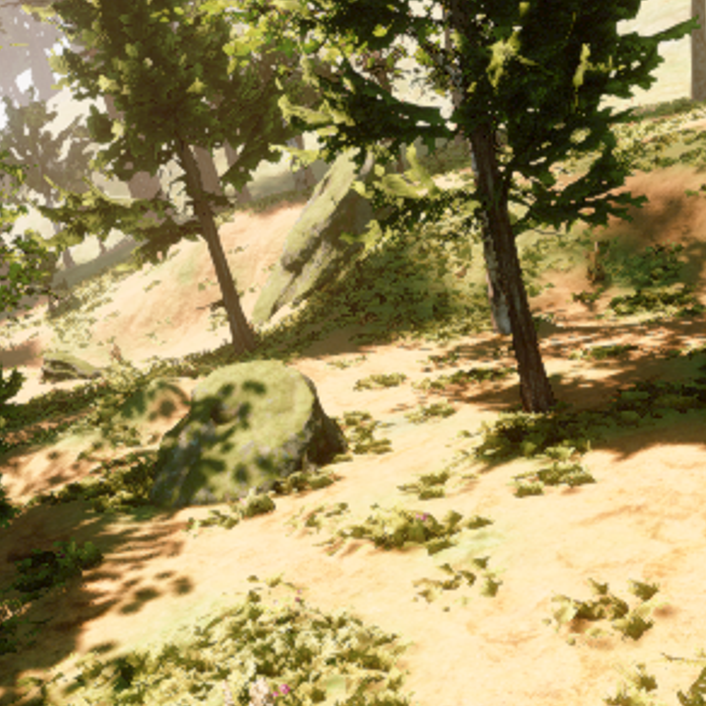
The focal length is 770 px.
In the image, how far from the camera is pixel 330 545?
7.45 metres

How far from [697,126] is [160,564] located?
62.6ft

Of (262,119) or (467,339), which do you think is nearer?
(467,339)

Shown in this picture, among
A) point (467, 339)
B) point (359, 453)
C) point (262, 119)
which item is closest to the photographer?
point (359, 453)

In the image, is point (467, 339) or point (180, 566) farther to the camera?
point (467, 339)

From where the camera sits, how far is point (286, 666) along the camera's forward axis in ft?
17.0

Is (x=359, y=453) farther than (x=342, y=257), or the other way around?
(x=342, y=257)

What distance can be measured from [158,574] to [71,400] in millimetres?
12205

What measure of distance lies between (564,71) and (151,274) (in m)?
24.8

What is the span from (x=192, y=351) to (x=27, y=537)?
54.9 ft

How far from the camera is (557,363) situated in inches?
499

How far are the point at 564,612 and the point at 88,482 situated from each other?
8.51 m

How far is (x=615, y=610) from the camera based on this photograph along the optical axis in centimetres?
508

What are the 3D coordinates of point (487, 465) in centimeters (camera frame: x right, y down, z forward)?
(149, 130, 879)

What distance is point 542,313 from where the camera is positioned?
56.1ft

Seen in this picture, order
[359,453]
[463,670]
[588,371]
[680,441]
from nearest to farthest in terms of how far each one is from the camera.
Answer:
[463,670], [680,441], [359,453], [588,371]

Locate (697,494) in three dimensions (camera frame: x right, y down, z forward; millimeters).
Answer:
(2905, 1231, 6744)

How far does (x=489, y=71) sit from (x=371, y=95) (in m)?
1.79

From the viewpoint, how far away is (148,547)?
27.8 feet

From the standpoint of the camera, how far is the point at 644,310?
15.8m

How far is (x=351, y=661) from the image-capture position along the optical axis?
5181 mm

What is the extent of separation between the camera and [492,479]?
828 cm

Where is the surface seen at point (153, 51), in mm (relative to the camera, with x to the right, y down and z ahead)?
(-4672, -6885, 18144)
